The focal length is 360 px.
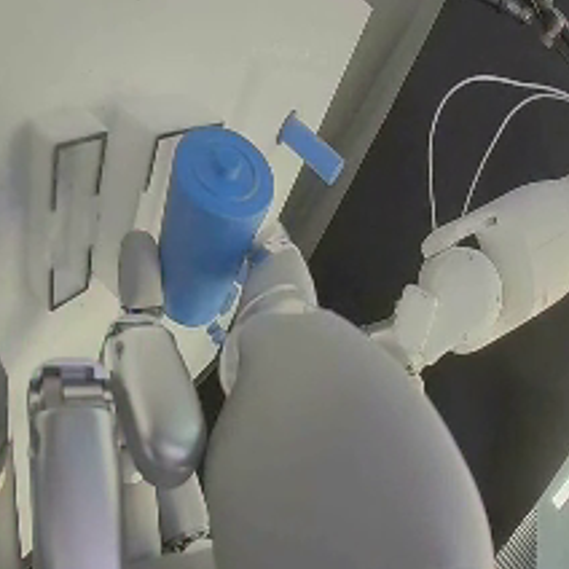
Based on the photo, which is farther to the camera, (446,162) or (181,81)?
(446,162)

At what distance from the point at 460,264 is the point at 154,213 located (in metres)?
0.305

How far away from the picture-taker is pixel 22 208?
0.094 metres

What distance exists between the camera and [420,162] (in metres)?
0.716

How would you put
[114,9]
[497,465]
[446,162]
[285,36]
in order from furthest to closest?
1. [497,465]
2. [446,162]
3. [285,36]
4. [114,9]

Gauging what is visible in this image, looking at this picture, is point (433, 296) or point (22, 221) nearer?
point (22, 221)

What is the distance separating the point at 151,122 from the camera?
0.112 m

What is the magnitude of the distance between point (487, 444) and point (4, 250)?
1.207 meters

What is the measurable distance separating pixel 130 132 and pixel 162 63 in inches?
1.13

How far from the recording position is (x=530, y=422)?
93.8cm

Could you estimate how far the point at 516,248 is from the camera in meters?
0.350

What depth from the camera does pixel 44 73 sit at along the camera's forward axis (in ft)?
0.261

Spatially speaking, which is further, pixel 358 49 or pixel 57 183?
pixel 358 49

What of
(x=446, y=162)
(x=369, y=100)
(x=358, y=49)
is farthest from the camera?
(x=446, y=162)

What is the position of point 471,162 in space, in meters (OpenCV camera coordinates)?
(0.375, -0.198, 0.681)

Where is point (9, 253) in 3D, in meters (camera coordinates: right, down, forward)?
(-0.088, -0.010, 0.097)

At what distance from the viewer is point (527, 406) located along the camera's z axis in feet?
3.054

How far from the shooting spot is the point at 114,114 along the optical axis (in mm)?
107

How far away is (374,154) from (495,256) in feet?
1.417

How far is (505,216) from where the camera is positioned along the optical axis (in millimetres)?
361

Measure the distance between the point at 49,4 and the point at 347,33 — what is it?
243 millimetres

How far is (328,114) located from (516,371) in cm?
89.7

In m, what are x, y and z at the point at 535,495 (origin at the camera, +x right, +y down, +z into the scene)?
(0.852, 0.515, 0.984)
